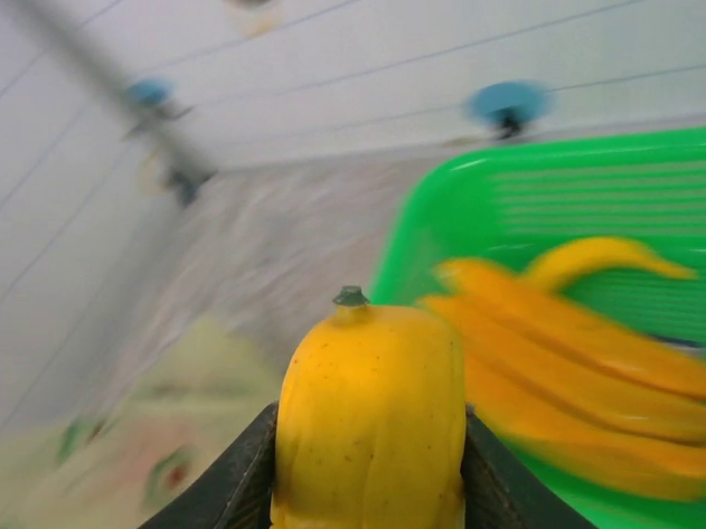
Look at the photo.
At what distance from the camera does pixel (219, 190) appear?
75.1 centimetres
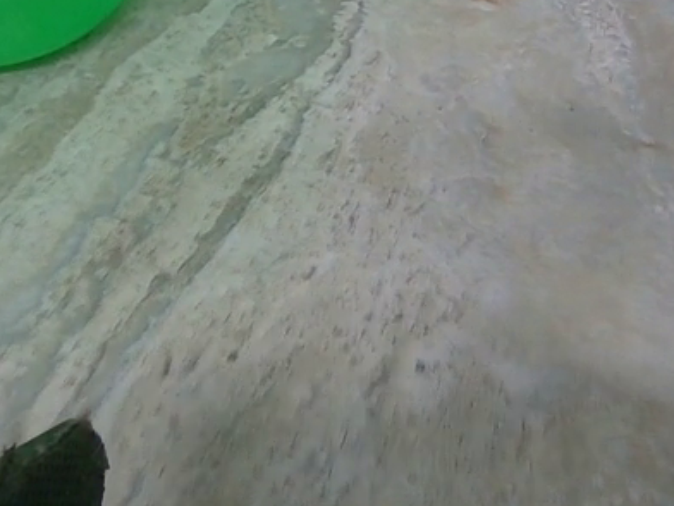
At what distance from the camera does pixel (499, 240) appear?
13.3 centimetres
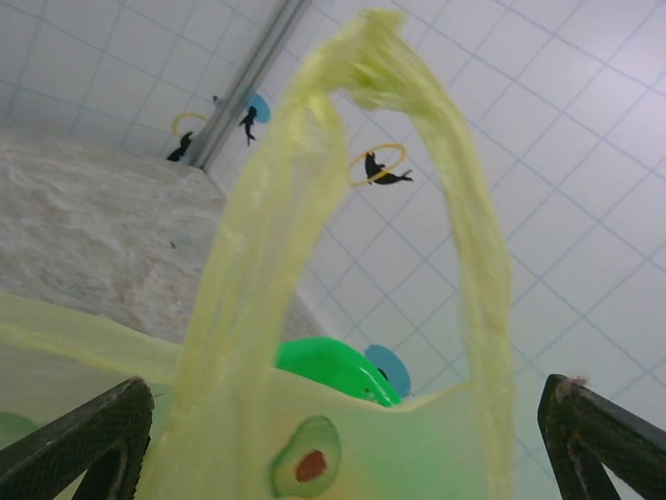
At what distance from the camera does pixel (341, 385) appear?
44.6 centimetres
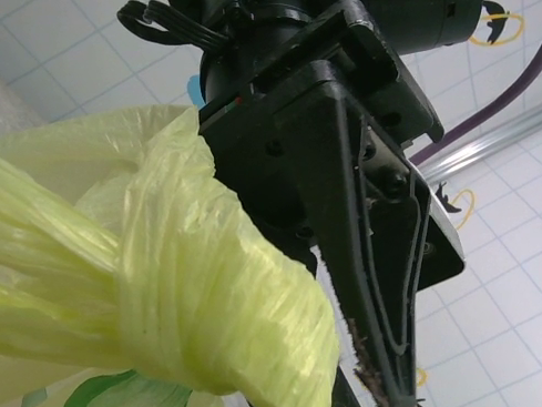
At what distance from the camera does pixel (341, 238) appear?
10.2 centimetres
